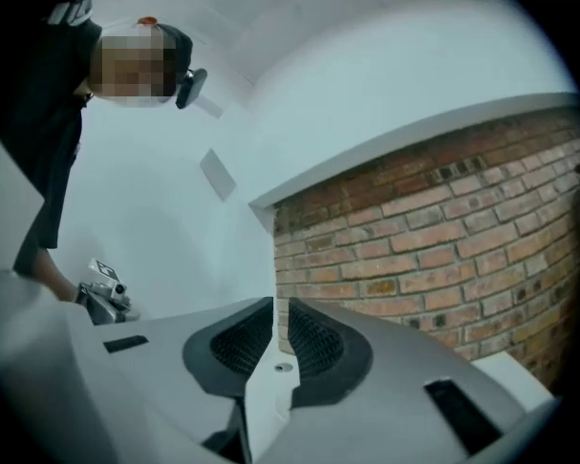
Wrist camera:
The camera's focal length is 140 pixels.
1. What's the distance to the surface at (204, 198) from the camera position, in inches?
23.9
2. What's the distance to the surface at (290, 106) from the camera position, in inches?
23.9
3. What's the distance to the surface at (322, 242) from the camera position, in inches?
21.1
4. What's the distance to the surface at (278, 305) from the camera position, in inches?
23.1
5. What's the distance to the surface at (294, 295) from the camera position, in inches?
21.8
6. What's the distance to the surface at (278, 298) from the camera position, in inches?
23.5
